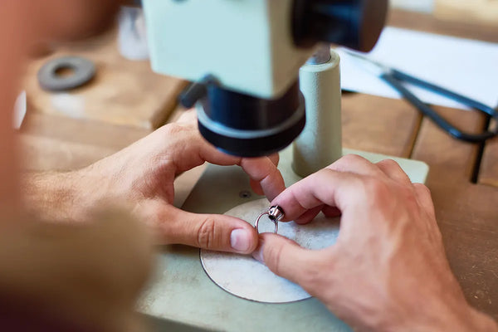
Before I do anything, I need to know how wide the round metal disc @ (x=256, y=272) is. Round it.
9 centimetres
I'd like to know which is nearer the camera: the round metal disc @ (x=256, y=272) or the black rubber washer @ (x=68, y=80).
the round metal disc
How much length does the black rubber washer @ (x=68, y=80) have? Round it.
5 centimetres
